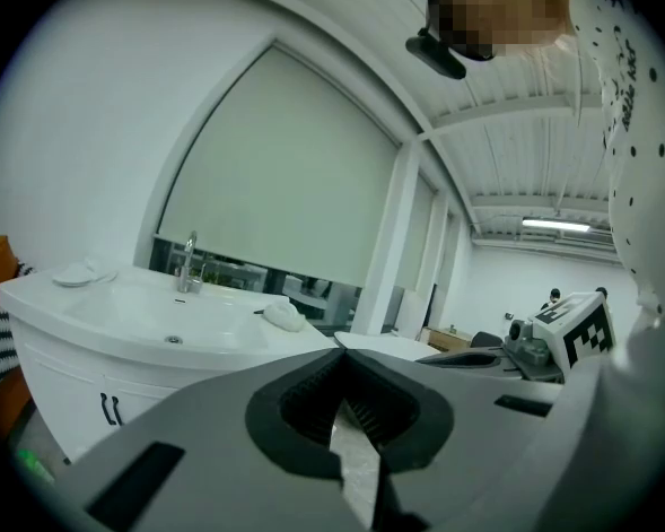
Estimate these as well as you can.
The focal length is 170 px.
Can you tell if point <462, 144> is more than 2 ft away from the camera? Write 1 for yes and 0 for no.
1

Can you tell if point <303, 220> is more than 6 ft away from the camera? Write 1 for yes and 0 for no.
0

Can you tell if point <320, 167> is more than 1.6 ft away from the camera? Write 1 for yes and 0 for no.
1

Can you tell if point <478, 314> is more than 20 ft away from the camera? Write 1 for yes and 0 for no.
0

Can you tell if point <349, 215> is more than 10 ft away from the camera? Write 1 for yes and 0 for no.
0

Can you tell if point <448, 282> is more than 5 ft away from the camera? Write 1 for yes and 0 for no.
1

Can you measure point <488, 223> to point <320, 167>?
13.0 ft

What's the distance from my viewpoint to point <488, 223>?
9.5 ft

